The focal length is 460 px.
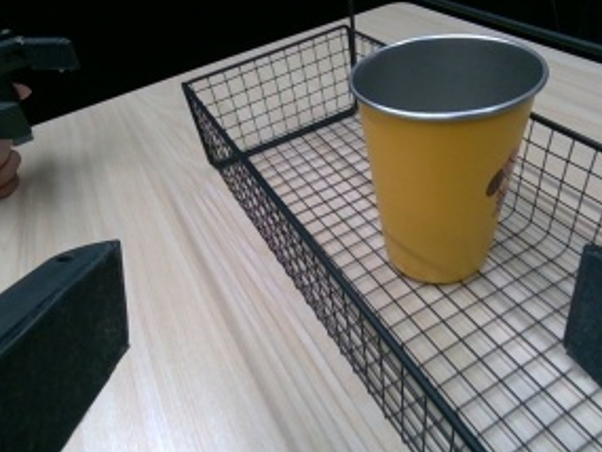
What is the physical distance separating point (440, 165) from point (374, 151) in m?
0.03

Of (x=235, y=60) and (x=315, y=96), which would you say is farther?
(x=235, y=60)

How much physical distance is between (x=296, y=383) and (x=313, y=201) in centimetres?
14.3

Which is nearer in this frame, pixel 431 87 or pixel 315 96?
pixel 431 87

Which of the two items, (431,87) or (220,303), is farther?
(220,303)

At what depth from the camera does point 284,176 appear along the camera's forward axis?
1.195 ft

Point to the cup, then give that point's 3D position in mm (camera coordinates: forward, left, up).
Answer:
[442, 148], at (187, -58, 31)

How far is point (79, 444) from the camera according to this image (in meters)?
0.22

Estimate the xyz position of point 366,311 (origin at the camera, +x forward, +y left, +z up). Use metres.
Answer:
(0.158, -0.022, -0.029)

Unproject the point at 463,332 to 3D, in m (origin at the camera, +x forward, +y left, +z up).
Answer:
(0.236, -0.083, -0.055)

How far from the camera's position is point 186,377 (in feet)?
0.80

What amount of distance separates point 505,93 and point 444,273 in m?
0.10

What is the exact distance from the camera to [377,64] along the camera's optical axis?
234mm

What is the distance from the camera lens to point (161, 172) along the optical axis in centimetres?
39.8

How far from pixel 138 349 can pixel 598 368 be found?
0.24 meters

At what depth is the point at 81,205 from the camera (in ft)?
1.24

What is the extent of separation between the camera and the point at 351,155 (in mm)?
372

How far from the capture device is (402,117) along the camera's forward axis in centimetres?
18.2
